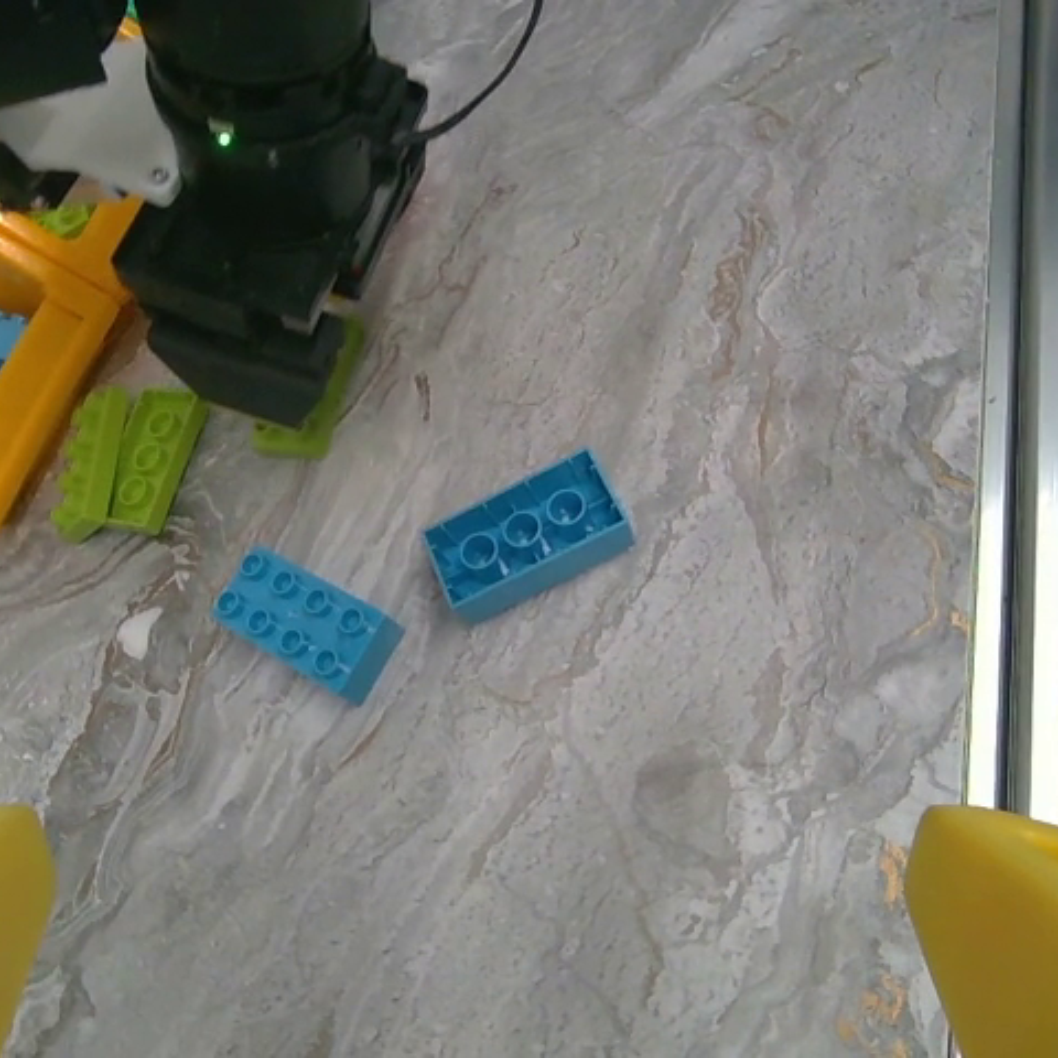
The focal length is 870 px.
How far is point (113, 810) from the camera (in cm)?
31.8
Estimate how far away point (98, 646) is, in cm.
35.0
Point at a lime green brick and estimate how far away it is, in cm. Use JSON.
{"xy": [166, 424], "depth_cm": 37.3}
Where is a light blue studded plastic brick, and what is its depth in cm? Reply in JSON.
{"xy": [327, 633], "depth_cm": 30.0}
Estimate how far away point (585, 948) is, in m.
0.250
